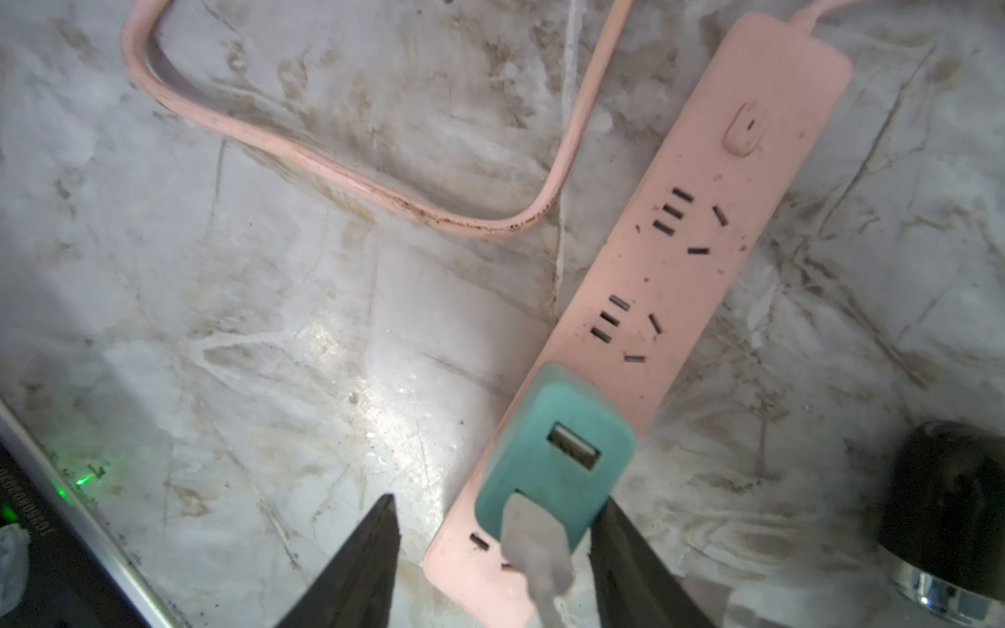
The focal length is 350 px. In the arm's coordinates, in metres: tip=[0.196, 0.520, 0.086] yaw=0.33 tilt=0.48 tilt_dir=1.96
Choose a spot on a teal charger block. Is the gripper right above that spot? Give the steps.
Teal charger block: pixel (560, 456)
Spot straight below the gripper: (496, 512)
Gap right in the picture ≈ 0.016 m
Gap up in the picture ≈ 0.017 m
Picture right, in the arm's axes = (cos(yaw), sin(yaw)) = (cos(0.33), sin(0.33)) = (0.946, 0.324)
Picture up, in the arm's axes = (-sin(yaw), cos(yaw)) = (-0.324, 0.946)
Move = gap right × picture right + gap up × picture up = 0.016 × (0.946, 0.324) + 0.017 × (-0.324, 0.946) = (0.010, 0.021) m
New position = tip + move = (0.196, 0.520) + (0.010, 0.021) = (0.206, 0.541) m
Distance to move = √(0.010² + 0.021²) = 0.023 m
Lined up (within 0.02 m)? 0.023 ≥ 0.02, so no
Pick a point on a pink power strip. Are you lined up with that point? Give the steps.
Pink power strip: pixel (759, 110)
Spot straight below the gripper: (496, 512)
Gap right in the picture ≈ 0.091 m
Gap up in the picture ≈ 0.119 m
Picture right, in the arm's axes = (cos(yaw), sin(yaw)) = (cos(0.33), sin(0.33)) = (0.946, 0.324)
Picture up, in the arm's axes = (-sin(yaw), cos(yaw)) = (-0.324, 0.946)
Move = gap right × picture right + gap up × picture up = 0.091 × (0.946, 0.324) + 0.119 × (-0.324, 0.946) = (0.048, 0.142) m
New position = tip + move = (0.196, 0.520) + (0.048, 0.142) = (0.244, 0.662) m
Distance to move = √(0.048² + 0.142²) = 0.150 m
Lined up (within 0.02 m)? 0.150 ≥ 0.02, so no
